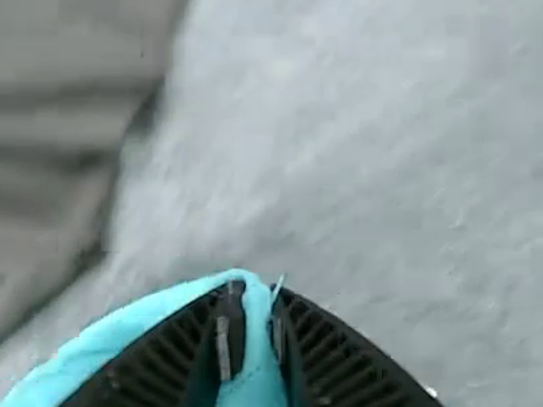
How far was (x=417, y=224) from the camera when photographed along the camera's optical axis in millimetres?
174

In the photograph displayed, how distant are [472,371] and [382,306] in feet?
0.116

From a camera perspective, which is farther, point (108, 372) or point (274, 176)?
point (274, 176)

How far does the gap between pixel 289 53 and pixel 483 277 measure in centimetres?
8.6

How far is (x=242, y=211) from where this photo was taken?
16.6 centimetres

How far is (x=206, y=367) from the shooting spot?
0.358ft

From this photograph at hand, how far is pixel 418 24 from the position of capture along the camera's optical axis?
0.166m

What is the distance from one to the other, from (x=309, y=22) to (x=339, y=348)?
0.090m

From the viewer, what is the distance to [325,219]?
16.9 centimetres

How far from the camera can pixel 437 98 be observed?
0.557 ft

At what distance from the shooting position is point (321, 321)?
114mm

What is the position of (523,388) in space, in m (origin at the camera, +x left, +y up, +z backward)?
(-0.076, -0.056, -0.186)

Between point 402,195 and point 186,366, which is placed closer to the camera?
point 186,366

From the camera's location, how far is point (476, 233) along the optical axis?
17.7 centimetres

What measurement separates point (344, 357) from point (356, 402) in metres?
0.012

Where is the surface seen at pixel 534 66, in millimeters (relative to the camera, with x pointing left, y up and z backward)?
(-74, 39, -173)

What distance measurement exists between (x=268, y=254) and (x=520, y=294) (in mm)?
77

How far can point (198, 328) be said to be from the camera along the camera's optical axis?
11.4 centimetres

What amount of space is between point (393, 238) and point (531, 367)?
2.38 inches

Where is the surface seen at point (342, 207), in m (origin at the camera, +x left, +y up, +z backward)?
(-0.020, -0.001, -0.169)

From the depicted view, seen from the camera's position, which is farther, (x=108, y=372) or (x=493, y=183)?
(x=493, y=183)
